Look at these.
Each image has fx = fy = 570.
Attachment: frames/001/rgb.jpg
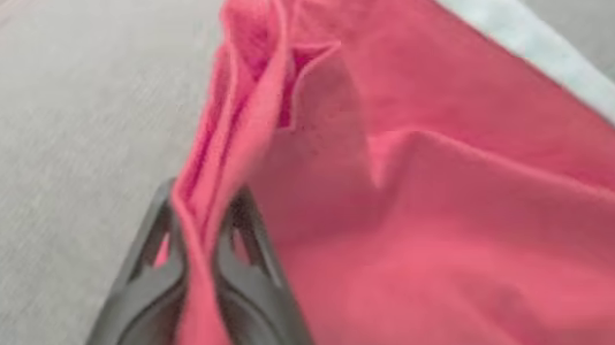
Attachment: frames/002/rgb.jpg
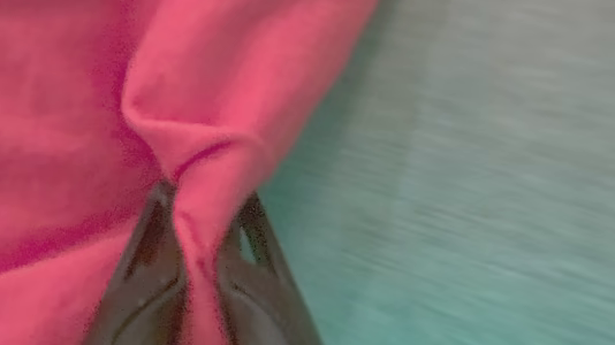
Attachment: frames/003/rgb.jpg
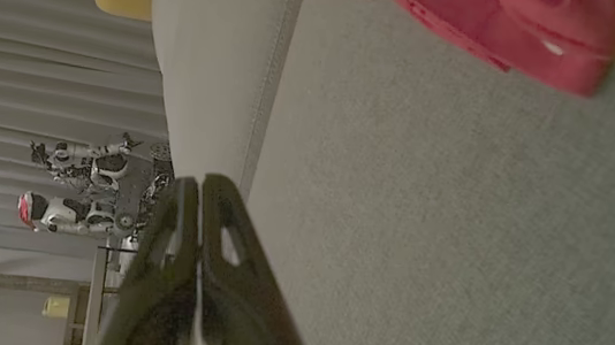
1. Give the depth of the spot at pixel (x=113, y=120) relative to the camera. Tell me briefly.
It's about 389.6 cm away.
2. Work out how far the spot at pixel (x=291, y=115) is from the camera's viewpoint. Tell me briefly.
39.7 cm or so.
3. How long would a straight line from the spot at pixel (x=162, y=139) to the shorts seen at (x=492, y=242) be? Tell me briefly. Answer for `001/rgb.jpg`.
approx 16.6 cm
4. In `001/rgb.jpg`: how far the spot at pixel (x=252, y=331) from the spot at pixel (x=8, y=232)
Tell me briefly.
I'd say 23.6 cm.
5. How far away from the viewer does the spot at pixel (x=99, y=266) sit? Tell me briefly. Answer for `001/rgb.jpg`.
Looks like 23.3 cm.
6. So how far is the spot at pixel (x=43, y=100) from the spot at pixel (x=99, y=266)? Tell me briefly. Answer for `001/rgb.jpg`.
Close to 15.1 cm.
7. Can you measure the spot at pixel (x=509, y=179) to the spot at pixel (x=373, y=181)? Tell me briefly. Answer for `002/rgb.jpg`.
Straight line: 2.5 cm.
